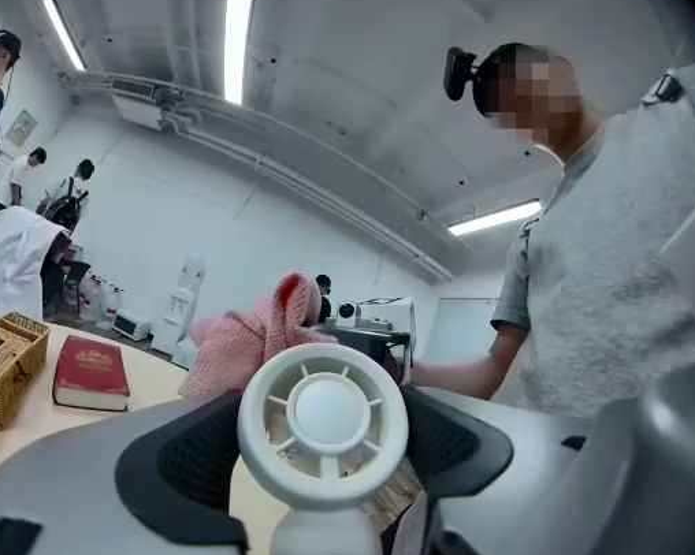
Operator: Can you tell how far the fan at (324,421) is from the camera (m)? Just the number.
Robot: 0.065
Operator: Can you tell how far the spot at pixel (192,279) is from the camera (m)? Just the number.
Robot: 2.237
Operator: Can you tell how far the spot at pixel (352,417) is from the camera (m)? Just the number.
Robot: 0.068
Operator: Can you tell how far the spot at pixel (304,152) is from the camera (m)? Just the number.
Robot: 2.863
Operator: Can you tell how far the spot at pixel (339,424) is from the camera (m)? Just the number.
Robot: 0.065
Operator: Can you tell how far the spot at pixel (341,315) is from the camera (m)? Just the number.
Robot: 0.235
